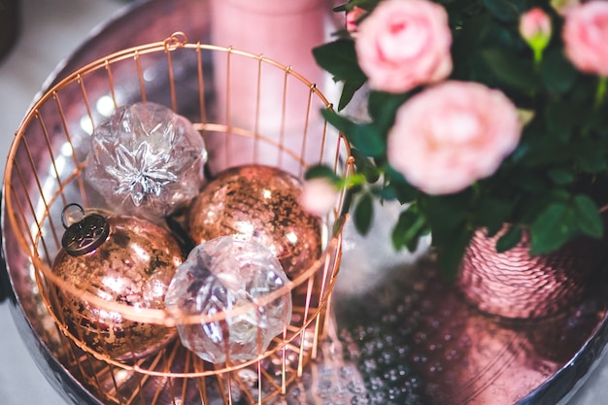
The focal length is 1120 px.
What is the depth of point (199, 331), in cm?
63.9
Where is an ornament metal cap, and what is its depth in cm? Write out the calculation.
Position in the image: (83, 231)
Opposite edges: (61, 221), (105, 240)
Size in pixels = sqrt((105 - 61)**2 + (240 - 221)**2) = 48 px
Actual size ~ 2.8 cm
Depth = focal length * actual size / size in pixels = 1120 * 2.8 / 48 = 65.3 cm
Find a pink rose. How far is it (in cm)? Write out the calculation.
Position in the image: (453, 136)
Opposite edges: (388, 161), (516, 110)
Size in pixels = sqrt((516 - 388)**2 + (161 - 110)**2) = 138 px
Actual size ~ 6.5 cm
Depth = focal length * actual size / size in pixels = 1120 * 6.5 / 138 = 52.8 cm
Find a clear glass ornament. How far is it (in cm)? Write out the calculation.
Position in the image: (227, 292)
Opposite edges: (229, 236), (229, 359)
Size in pixels = 359 - 236 = 123 px
Actual size ~ 7.0 cm
Depth = focal length * actual size / size in pixels = 1120 * 7.0 / 123 = 63.7 cm
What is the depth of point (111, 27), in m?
0.869
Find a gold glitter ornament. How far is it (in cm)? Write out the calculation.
Position in the image: (117, 281)
Opposite edges: (111, 215), (120, 358)
Size in pixels = sqrt((120 - 111)**2 + (358 - 215)**2) = 143 px
Actual size ~ 8.4 cm
Depth = focal length * actual size / size in pixels = 1120 * 8.4 / 143 = 65.8 cm
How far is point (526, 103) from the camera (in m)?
0.585
